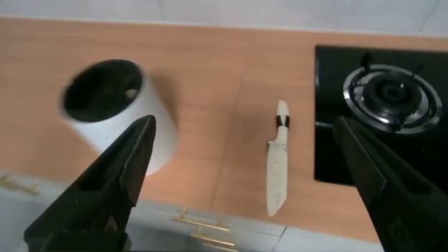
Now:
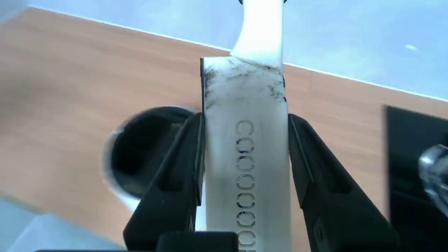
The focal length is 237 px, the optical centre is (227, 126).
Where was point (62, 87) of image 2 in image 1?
[31, 77]
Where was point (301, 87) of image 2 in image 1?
[244, 42]
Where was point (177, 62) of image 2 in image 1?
[133, 40]
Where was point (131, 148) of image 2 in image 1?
[81, 93]
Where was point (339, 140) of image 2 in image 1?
[277, 79]
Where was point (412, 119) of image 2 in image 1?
[340, 52]
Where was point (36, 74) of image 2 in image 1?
[5, 70]
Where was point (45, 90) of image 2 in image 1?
[16, 83]
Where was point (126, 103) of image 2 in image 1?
hidden
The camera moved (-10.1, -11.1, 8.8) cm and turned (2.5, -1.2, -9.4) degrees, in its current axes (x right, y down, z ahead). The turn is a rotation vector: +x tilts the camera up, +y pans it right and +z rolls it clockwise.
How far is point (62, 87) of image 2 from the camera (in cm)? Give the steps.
Match in image 1: (31, 77)
Lens distortion: small
Without the rotation = (31, 77) rotated by (-2.5, 1.2, 9.4) degrees = (51, 58)
Parallax in y = 58 - 87 = -29 px
Pixels from centre = 58 - 126 = -68 px
Depth = (focal length * move down - pixels from centre * move ahead) / parallax = (237 * (-11.1) - (-68) * 8.8) / (-29) = (-2630.7 - (-598.4)) / (-29) = -2032.3 / (-29) = 70.1 cm
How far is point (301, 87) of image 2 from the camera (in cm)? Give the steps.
Match in image 1: (244, 42)
Lens distortion: small
Without the rotation = (244, 42) rotated by (-2.5, 1.2, 9.4) degrees = (261, 57)
Parallax in x = 261 - 301 = -40 px
Pixels from centre = 261 - 227 = 34 px
Depth = (focal length * move right - pixels from centre * move ahead) / parallax = (237 * (-10.1) - 34 * 8.8) / (-40) = (-2393.7 - 299.2) / (-40) = -2692.9 / (-40) = 67.3 cm
